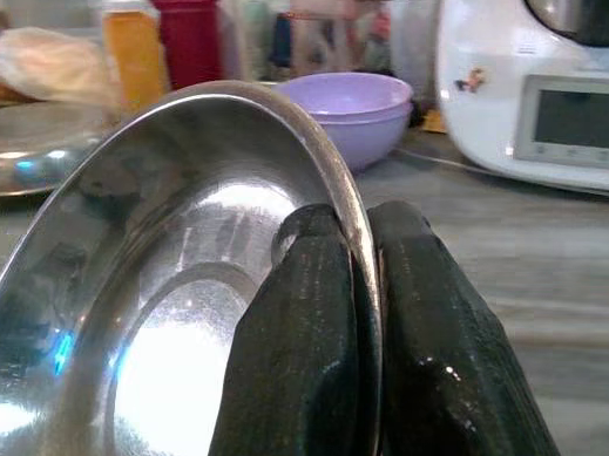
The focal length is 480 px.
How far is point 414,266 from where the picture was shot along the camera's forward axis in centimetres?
7.1

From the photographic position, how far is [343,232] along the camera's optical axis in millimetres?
85

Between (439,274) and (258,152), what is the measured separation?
3.72 inches

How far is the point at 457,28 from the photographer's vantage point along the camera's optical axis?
1.448 feet

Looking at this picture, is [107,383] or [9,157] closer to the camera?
[107,383]

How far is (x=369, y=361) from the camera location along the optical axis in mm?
71

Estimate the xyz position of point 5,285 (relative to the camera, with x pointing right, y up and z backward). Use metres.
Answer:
(-0.108, -0.021, -0.178)

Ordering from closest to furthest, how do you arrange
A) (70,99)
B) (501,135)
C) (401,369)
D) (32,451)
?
(401,369) → (32,451) → (501,135) → (70,99)

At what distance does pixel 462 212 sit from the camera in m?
0.37

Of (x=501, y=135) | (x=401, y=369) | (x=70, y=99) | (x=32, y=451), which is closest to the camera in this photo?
(x=401, y=369)

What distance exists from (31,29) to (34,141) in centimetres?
21.3

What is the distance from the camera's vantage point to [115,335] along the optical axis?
0.18 meters

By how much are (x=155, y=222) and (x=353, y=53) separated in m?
0.43

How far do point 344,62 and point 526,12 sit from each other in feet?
0.66

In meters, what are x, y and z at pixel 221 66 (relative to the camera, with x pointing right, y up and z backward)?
(-0.125, 0.244, -0.716)

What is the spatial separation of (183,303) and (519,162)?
1.072ft

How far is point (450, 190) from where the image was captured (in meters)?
0.41

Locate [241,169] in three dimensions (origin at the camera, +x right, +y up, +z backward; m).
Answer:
(-0.021, 0.020, -0.164)

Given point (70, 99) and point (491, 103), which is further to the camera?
point (70, 99)

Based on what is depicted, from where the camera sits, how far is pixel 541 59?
16.02 inches

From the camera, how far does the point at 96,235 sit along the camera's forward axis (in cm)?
18.7

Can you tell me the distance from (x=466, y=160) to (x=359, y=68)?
186mm

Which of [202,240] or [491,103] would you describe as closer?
[202,240]
